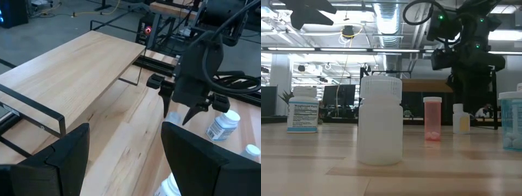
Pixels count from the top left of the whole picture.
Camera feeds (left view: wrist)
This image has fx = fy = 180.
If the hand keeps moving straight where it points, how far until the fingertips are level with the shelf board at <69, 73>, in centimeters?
28.2 cm
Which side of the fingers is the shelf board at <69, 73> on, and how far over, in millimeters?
left 97 mm
